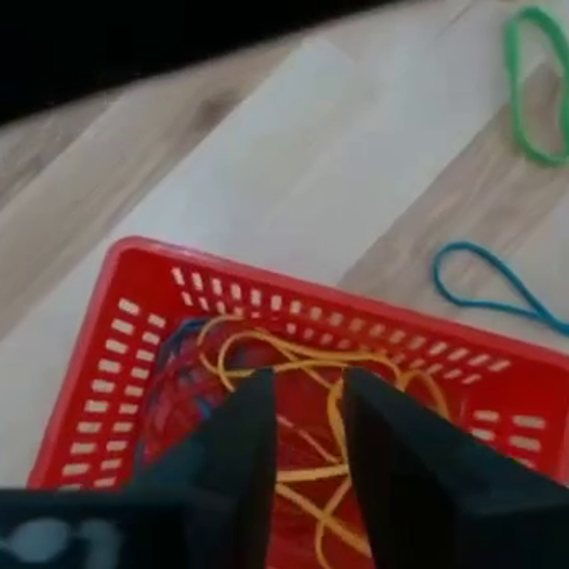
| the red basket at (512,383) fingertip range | 10.0 cm |
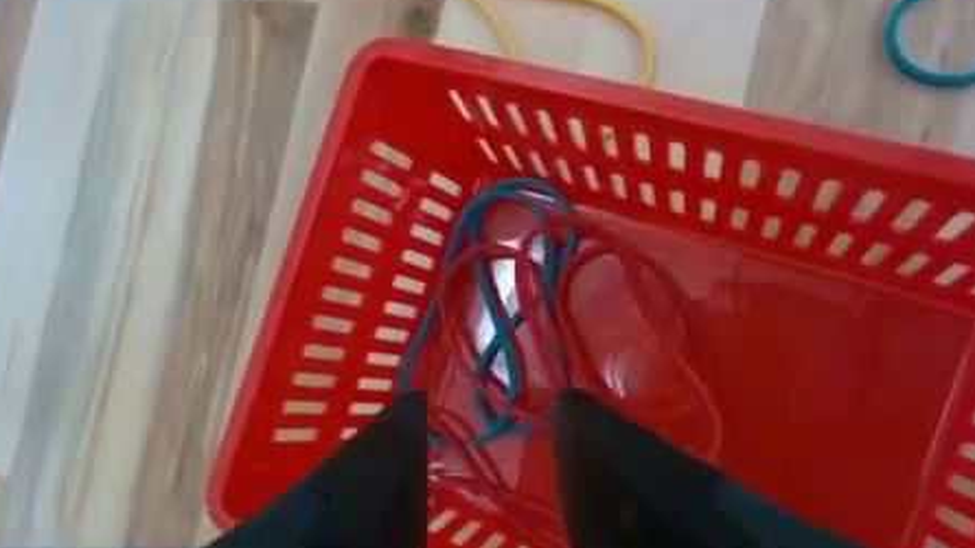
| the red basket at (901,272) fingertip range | 10.2 cm |
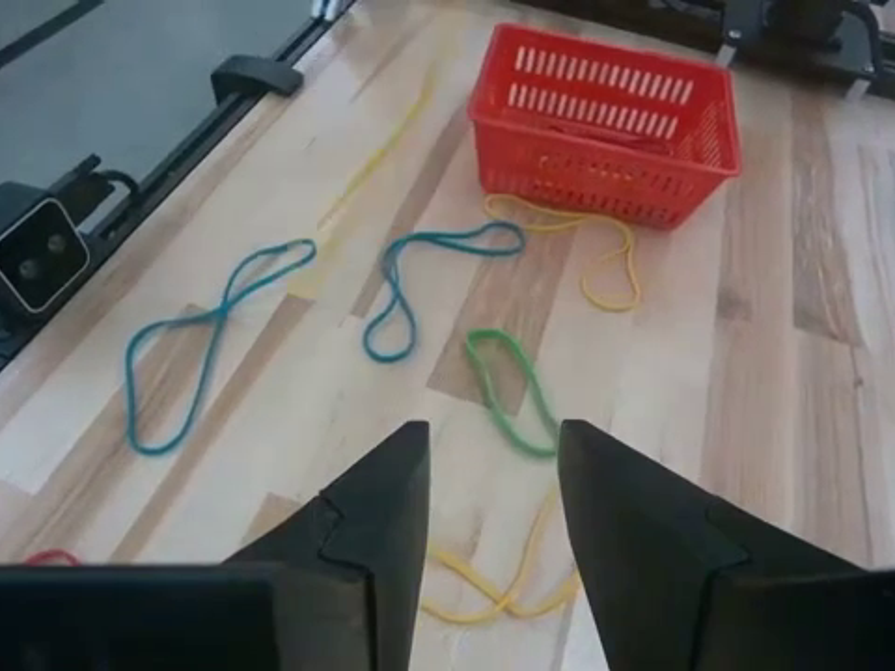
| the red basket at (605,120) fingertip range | 37.5 cm |
